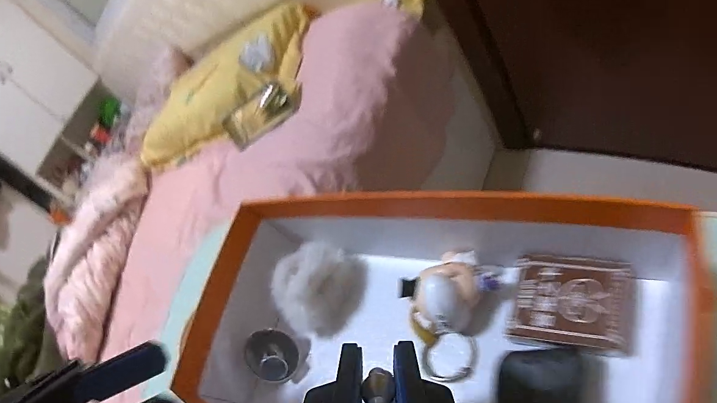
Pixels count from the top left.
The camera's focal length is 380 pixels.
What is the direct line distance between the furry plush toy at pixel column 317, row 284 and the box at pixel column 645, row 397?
about 19.0 cm
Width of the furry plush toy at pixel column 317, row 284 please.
about 5.6 cm
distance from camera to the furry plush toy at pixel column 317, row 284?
about 22.4 cm
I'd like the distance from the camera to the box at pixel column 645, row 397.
about 13.0 cm
